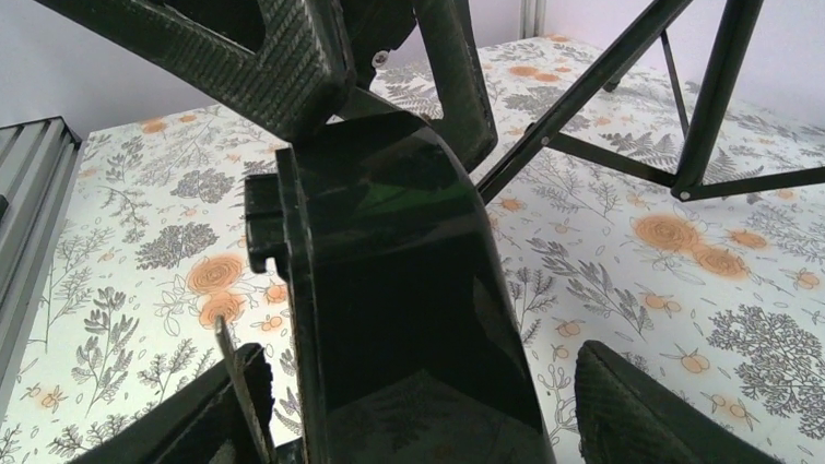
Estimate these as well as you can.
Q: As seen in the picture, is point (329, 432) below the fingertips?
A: Yes.
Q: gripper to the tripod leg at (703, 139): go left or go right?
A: Easy: right.
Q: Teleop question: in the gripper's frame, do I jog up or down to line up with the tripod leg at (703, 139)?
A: You'd move down.
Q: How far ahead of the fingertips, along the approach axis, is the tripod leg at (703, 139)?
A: It's 24.4 centimeters.
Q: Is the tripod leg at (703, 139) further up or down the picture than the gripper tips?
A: The tripod leg at (703, 139) is further up in the picture.
